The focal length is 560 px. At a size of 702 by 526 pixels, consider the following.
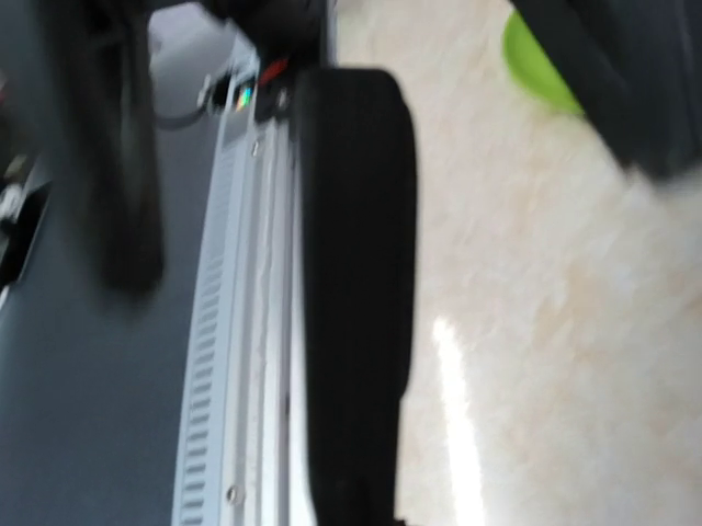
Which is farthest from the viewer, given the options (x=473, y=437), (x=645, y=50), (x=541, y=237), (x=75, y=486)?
(x=75, y=486)

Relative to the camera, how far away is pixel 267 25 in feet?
1.529

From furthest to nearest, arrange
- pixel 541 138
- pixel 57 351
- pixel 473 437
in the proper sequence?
pixel 57 351 > pixel 541 138 > pixel 473 437

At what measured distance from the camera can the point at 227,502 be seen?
11.97 inches

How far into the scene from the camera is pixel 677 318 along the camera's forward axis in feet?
0.744

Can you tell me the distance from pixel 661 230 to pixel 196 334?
0.301 meters

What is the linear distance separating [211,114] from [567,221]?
1.251ft

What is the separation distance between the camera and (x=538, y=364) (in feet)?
0.830

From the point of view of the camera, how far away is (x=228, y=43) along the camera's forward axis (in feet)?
1.997

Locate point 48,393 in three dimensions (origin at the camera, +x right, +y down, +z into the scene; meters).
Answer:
(-0.267, 0.118, 0.461)

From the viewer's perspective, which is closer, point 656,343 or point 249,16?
point 656,343

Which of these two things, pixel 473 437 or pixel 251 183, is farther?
pixel 251 183

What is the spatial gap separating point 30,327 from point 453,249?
0.461 meters

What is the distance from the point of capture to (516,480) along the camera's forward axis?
23.2cm

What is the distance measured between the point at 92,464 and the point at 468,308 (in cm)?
29.9

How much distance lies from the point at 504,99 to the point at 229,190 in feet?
0.754

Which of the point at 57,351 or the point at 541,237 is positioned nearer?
the point at 541,237

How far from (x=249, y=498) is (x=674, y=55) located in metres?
0.295

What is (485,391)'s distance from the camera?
0.261 meters

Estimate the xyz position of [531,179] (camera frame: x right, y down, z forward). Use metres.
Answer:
(0.105, -0.047, 0.305)

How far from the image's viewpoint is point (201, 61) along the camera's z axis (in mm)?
622

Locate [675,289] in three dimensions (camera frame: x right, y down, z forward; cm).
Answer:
(15.0, 1.2, 23.3)

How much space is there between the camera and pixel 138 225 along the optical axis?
0.068 m
